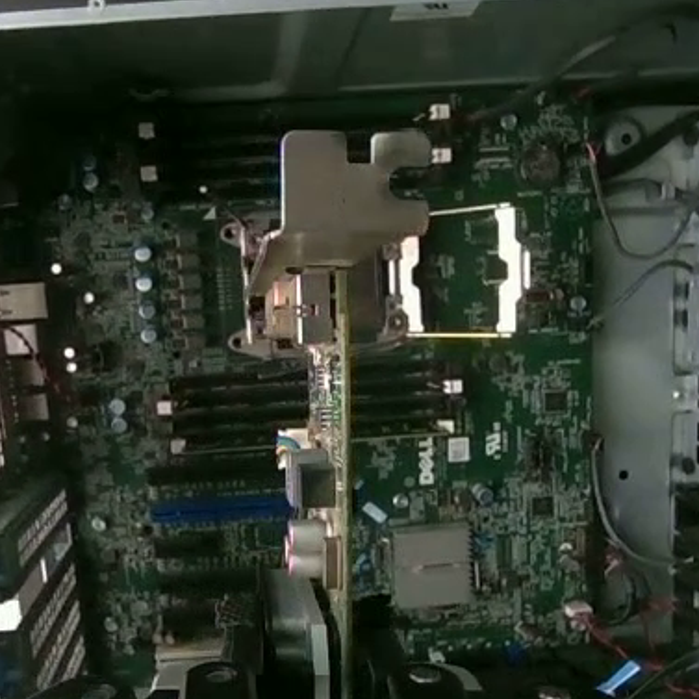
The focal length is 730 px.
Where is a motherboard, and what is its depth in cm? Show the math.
Pixel: (466, 369)
Edges: (61, 401), (588, 364)
Span in the image = √((588 - 61)² + (401 - 364)²) = 528 px
Real span ≈ 28.2 cm
Depth = focal length × real span / span in the image = 730 × 28.2 / 528 = 39.0 cm
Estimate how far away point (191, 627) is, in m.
0.406
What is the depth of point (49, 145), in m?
0.365
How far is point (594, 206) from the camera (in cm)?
38.0
